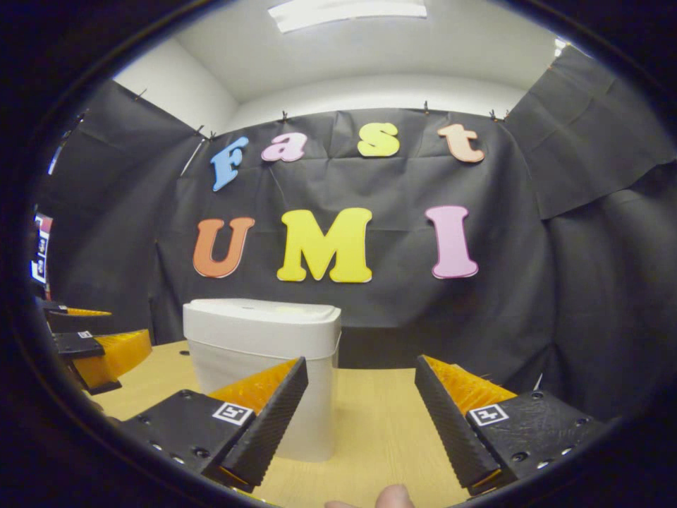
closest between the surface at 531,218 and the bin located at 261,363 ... bin located at 261,363
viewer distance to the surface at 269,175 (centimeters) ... 95.1
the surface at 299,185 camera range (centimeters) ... 90.3
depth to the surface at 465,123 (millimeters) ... 802
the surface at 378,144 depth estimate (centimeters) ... 90.7
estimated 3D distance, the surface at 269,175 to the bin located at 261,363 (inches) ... 37.4
